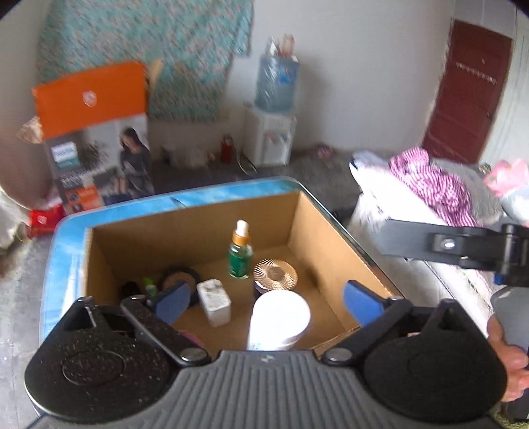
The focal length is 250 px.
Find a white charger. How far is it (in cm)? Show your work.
Location: (214, 302)
Edges: (202, 307), (229, 297)
Span in the image = sqrt((229 - 202)**2 + (307 - 297)**2) = 29 px
True span ~ 3.5 cm
Distance from the camera = focal length * true span / span in the image = 250 * 3.5 / 29 = 30.2 cm
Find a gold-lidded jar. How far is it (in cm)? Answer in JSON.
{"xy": [276, 275], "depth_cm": 32.7}
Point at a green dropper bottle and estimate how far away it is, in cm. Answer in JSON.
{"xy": [240, 255], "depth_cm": 33.8}
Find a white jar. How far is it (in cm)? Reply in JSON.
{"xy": [279, 318], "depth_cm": 21.0}
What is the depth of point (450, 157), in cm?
215.4
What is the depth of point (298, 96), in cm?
165.1
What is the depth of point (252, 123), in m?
1.555
